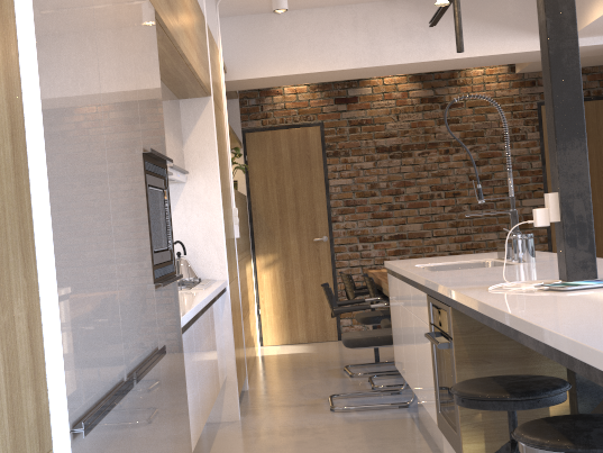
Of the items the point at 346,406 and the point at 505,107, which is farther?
the point at 505,107

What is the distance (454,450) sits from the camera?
12.3 feet

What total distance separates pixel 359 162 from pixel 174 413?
675 cm

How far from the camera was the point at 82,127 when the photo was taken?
2.11 metres

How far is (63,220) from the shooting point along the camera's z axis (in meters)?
1.86

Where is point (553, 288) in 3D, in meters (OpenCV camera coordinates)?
(0.75, 0.18, 3.05)

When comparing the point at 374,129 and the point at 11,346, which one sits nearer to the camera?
the point at 11,346

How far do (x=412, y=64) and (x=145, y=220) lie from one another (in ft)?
18.1

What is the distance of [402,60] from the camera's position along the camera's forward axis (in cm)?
800

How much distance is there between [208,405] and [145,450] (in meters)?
2.23

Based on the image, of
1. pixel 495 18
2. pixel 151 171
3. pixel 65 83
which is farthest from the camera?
pixel 495 18

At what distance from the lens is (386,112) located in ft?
32.0

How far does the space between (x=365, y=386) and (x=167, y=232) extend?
3859 mm

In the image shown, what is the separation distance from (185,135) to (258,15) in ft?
7.40

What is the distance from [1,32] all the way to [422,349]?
10.6 ft

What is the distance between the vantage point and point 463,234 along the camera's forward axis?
9.76 meters

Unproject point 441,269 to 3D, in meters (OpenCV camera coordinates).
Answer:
(0.72, 0.22, 5.21)

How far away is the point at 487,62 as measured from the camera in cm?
838

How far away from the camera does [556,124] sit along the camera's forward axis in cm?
334

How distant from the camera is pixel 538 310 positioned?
2527mm

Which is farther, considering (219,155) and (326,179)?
(326,179)

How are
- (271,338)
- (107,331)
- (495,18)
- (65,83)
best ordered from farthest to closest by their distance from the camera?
(271,338) > (495,18) > (107,331) > (65,83)

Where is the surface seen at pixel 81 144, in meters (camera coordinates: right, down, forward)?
(-0.47, -0.17, 2.09)
